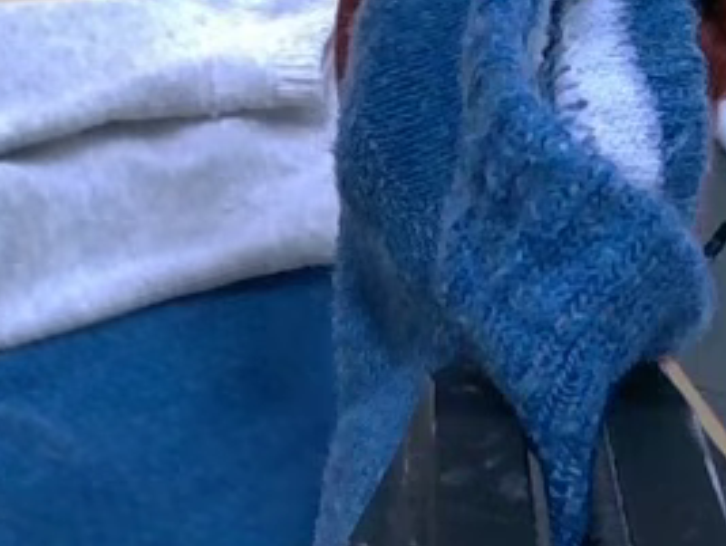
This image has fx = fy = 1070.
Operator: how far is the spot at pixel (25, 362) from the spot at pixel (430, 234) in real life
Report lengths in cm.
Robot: 19.7
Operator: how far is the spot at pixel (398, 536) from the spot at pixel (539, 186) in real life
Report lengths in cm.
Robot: 2.8
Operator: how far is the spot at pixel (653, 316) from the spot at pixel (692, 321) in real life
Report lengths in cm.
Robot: 0.5
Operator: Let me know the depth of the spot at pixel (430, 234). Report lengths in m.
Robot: 0.108
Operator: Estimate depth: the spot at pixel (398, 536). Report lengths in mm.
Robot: 70
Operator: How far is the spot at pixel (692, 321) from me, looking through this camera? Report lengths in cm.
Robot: 8.0
